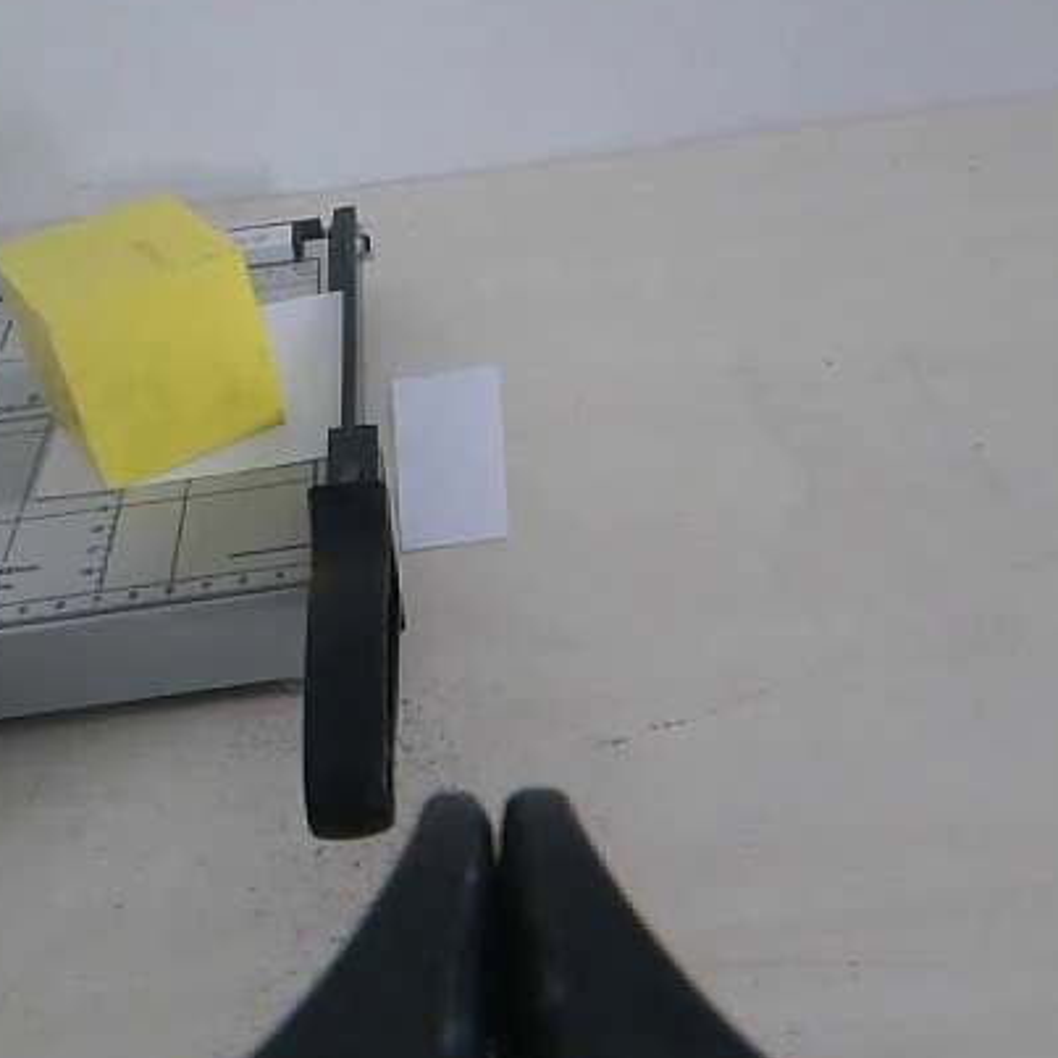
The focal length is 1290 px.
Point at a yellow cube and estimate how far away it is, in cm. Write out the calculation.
Pixel: (140, 337)
Endpoints: (103, 213), (186, 462)
Size in the image = sqrt((186 - 103)^2 + (462 - 213)^2) = 262 px
Actual size ≈ 8.2 cm
Depth = focal length * actual size / size in the image = 1290 * 8.2 / 262 = 40.4 cm
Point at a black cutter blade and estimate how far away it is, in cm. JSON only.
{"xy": [350, 618], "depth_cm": 27.7}
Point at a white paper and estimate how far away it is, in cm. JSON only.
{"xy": [450, 455], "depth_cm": 45.6}
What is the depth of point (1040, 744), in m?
0.33
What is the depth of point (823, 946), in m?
0.29
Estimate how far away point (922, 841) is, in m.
0.31
